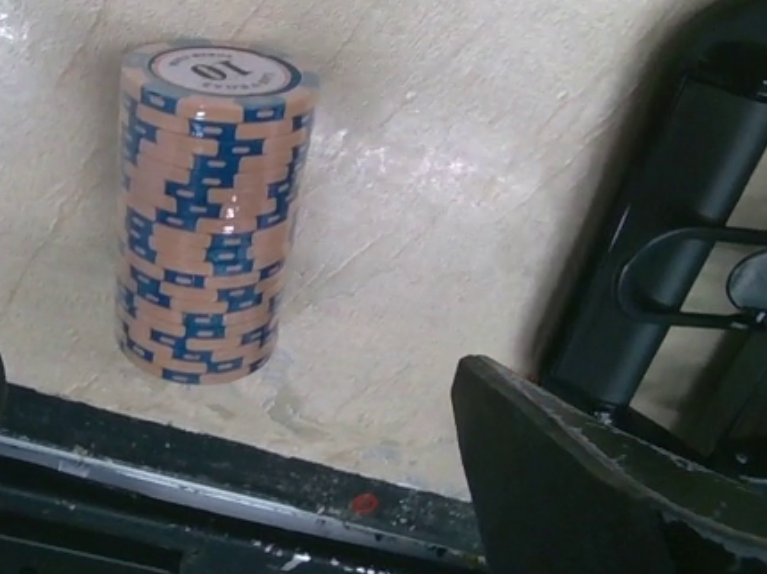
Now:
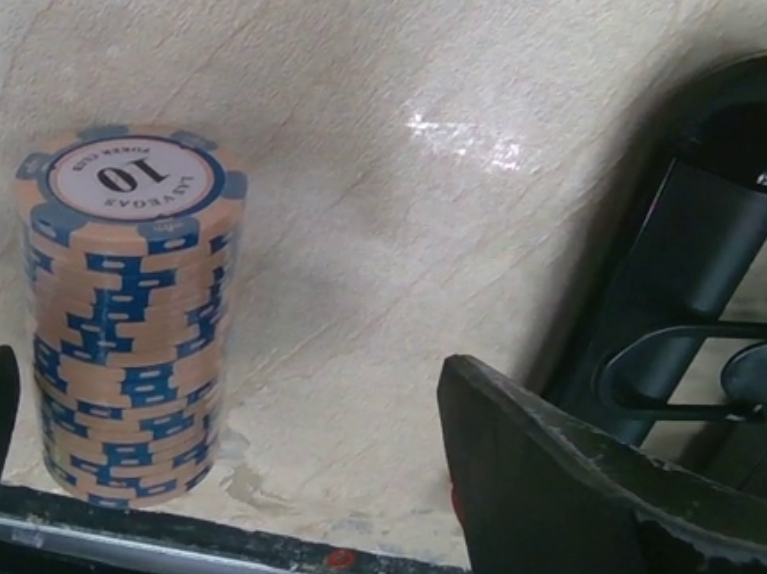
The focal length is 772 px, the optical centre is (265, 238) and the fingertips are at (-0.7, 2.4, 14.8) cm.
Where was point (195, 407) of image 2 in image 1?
[265, 284]
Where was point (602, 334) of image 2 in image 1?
[618, 246]
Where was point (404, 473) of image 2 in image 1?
[433, 399]
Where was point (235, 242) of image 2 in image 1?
[308, 131]
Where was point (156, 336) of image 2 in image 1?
[241, 203]
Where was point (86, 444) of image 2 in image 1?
[167, 315]
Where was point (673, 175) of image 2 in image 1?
[683, 93]
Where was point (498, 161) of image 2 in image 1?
[529, 85]
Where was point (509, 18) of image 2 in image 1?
out of view
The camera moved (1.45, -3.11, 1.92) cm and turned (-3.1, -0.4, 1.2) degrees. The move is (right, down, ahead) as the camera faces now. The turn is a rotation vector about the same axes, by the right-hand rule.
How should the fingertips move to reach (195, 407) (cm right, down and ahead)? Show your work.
In image 1: (265, 284)
Lens distortion: small
Without the rotation = (265, 284) rotated by (3.1, 0.4, -1.2) degrees = (271, 242)
Shift in y = 242 - 407 = -165 px
Pixels from centre = 242 - 238 = 4 px
Depth = (focal length × move down - pixels from centre × move ahead) / shift = (772 × (-3.11) - 4 × 1.92) / (-165) = (-2400.92 - 7.68) / (-165) = -2408.6 / (-165) = 14.6 cm
Right of the camera = (x - centre x) × depth / focal length = (195 - 265) × 14.6 / 772 = -1.3 cm
Down from the camera = (y - centre y) × depth / focal length = (407 - 238) × 14.6 / 772 = 3.2 cm
From the fingertips = (right, down, depth) - fingertips = (-1.3, 3.2, 14.6) - (-0.7, 2.4, 14.8) = (-0.6, 0.8, -0.2) cm
Between the fingers? yes
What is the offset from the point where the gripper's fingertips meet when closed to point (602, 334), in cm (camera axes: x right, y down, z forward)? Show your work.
In image 1: (618, 246)
Lens distortion: small
Without the rotation = (618, 246) rotated by (3.1, 0.4, -1.2) degrees = (625, 197)
Shift in y = 197 - 334 = -137 px
Pixels from centre = 197 - 238 = -41 px
Depth = (focal length × move down - pixels from centre × move ahead) / shift = (772 × (-3.11) - (-41) × 1.92) / (-137) = (-2400.92 - (-78.72)) / (-137) = -2322.2 / (-137) = 17.0 cm
Right of the camera = (x - centre x) × depth / focal length = (602 - 265) × 17.0 / 772 = 7.4 cm
Down from the camera = (y - centre y) × depth / focal length = (334 - 238) × 17.0 / 772 = 2.1 cm
From the fingertips = (right, down, depth) - fingertips = (7.4, 2.1, 17.0) - (-0.7, 2.4, 14.8) = (8.1, -0.3, 2.2) cm
Between the fingers? no
